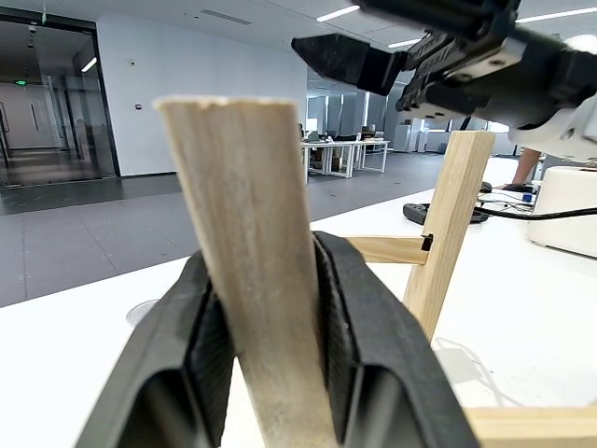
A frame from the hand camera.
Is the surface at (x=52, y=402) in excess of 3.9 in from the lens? Yes
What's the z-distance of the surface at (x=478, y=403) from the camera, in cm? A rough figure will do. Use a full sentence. From the lens, the surface at (x=478, y=403) is about 24 cm away.
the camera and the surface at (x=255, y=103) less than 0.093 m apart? Yes
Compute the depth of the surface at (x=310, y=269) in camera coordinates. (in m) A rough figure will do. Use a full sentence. Seen from the camera, the surface at (x=310, y=269) lies at a depth of 0.06 m.
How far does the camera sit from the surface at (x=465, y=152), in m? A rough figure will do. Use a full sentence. Measured from the camera, the surface at (x=465, y=152) is 0.18 m away.
